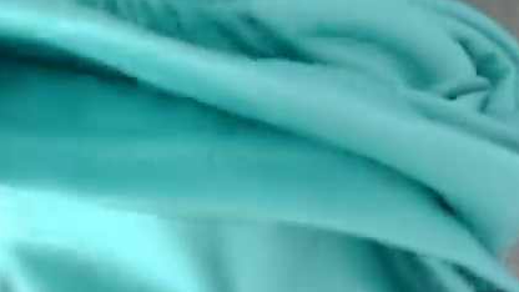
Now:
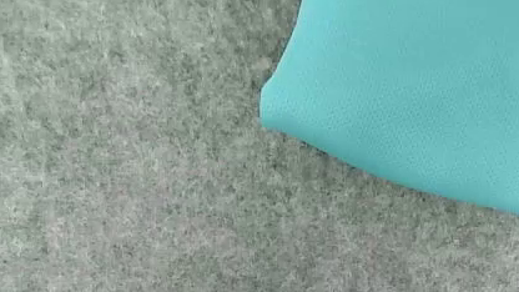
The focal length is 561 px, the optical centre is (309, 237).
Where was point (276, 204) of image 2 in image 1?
out of view
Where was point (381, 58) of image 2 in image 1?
out of view
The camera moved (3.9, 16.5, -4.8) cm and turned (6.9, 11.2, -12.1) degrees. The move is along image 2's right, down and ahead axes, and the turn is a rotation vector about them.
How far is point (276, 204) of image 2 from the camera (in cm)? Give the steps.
Match in image 1: out of view, so can't triangulate
Depth by eye: about 23.4 cm
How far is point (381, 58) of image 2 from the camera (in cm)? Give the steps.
Match in image 1: out of view, so can't triangulate
Depth by eye: about 17.8 cm
